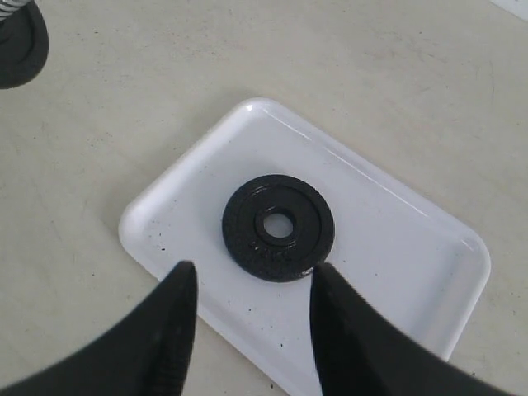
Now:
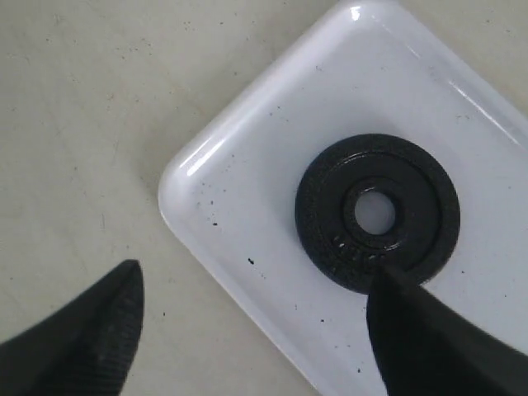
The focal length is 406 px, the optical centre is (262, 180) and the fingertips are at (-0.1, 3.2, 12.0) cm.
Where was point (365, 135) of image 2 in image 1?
[264, 176]
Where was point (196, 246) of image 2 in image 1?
[150, 264]
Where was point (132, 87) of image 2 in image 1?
[98, 163]
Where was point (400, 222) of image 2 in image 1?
[295, 228]
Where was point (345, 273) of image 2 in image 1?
[261, 267]
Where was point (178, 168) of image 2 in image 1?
[133, 213]
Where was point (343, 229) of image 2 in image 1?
[257, 236]
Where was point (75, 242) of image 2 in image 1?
[49, 276]
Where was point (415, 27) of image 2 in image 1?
[290, 114]
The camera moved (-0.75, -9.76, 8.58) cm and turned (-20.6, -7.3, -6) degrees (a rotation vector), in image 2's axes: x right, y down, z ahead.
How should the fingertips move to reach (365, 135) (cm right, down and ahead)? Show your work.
Match in image 1: (264, 176)
Lens distortion: small
Without the rotation = (264, 176) rotated by (20.6, 7.3, 6) degrees = (327, 25)
Shift in y = 25 − 135 = -110 px
Pixels from centre = 25 − 180 = -155 px
Depth = (focal length × move down − pixels from centre × move ahead) ÷ shift = (406 × (-9.76) − (-155) × 8.58) ÷ (-110) = (-3962.56 − (-1329.9)) ÷ (-110) = -2632.66 ÷ (-110) = 23.9 cm
Right of the camera = (x − centre x) × depth ÷ focal length = (365 − 262) × 23.9 ÷ 406 = 6.1 cm
Down from the camera = (y − centre y) × depth ÷ focal length = (135 − 180) × 23.9 ÷ 406 = -2.6 cm
From the fingertips = (right, down, depth) − fingertips = (6.1, -2.6, 23.9) − (-0.1, 3.2, 12.0) = (6.2, -5.8, 11.9) cm
Would closing now pinch that exact spot? no
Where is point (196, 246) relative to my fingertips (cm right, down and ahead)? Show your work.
Match in image 1: (150, 264)
Lens distortion: small
Without the rotation = (150, 264) rotated by (20.6, 7.3, 6) degrees = (205, 107)
Shift in y = 107 − 246 = -139 px
Pixels from centre = 107 − 180 = -73 px
Depth = (focal length × move down − pixels from centre × move ahead) ÷ shift = (406 × (-9.76) − (-73) × 8.58) ÷ (-139) = (-3962.56 − (-626.34)) ÷ (-139) = -3336.22 ÷ (-139) = 24.0 cm
Right of the camera = (x − centre x) × depth ÷ focal length = (196 − 262) × 24.0 ÷ 406 = -3.9 cm
Down from the camera = (y − centre y) × depth ÷ focal length = (246 − 180) × 24.0 ÷ 406 = 3.9 cm
From the fingertips = (right, down, depth) − fingertips = (-3.9, 3.9, 24.0) − (-0.1, 3.2, 12.0) = (-3.8, 0.7, 12.0) cm
Would closing now pinch that exact spot? no
